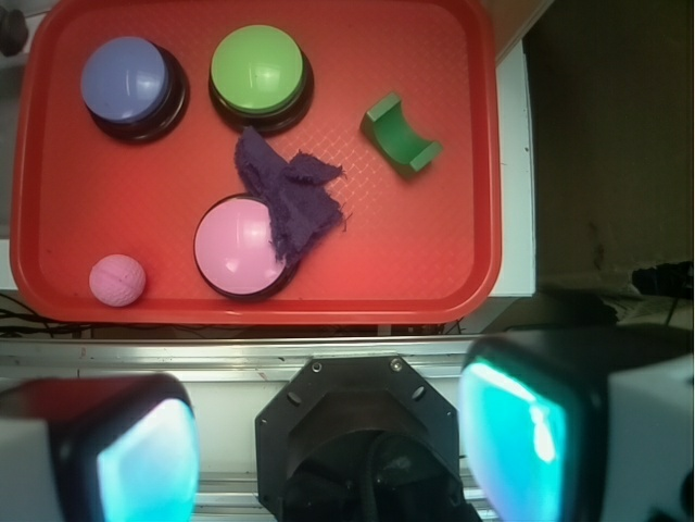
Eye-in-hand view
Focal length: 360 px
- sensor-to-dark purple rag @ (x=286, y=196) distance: 25.7 cm
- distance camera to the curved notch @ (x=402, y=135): 28.8 cm
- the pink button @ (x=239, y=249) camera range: 25.7 cm
